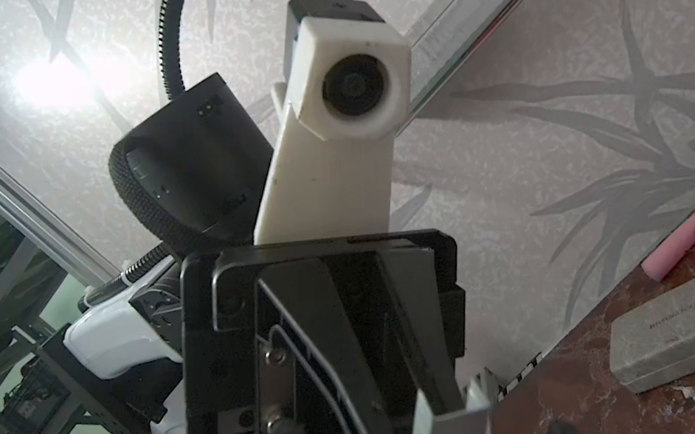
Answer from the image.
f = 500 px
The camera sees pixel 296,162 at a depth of 0.173 m.
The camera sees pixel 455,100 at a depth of 0.670 m.
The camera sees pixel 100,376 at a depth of 0.436 m.
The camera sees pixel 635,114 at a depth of 0.619 m.
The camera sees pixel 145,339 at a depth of 0.342 m.
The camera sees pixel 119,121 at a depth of 0.790 m.
